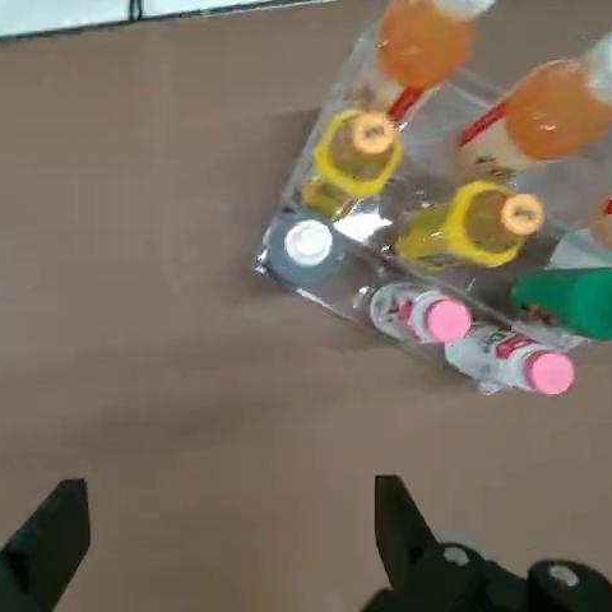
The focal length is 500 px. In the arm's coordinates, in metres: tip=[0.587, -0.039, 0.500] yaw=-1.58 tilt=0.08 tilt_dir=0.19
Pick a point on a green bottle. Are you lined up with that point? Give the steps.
Green bottle: pixel (599, 302)
Where the gripper would land: (264, 335)
Offset right in the image ≈ 0.292 m
Offset up in the image ≈ 0.047 m
Image right, in the arm's axes = (cos(yaw), sin(yaw)) = (cos(-1.58), sin(-1.58)) = (-0.009, -1.000)
Image up, in the arm's axes = (-sin(yaw), cos(yaw)) = (1.000, -0.009)
Move = offset right × image right + offset up × image up = 0.292 × (-0.009, -1.000) + 0.047 × (1.000, -0.009) = (0.044, -0.292) m
Target = tip + move = (0.587, -0.039) + (0.044, -0.292) = (0.631, -0.331) m
Distance to move = √(0.044² + (-0.292)²) = 0.295 m
Lined up (within 0.02 m)? 0.295 ≥ 0.02, so no
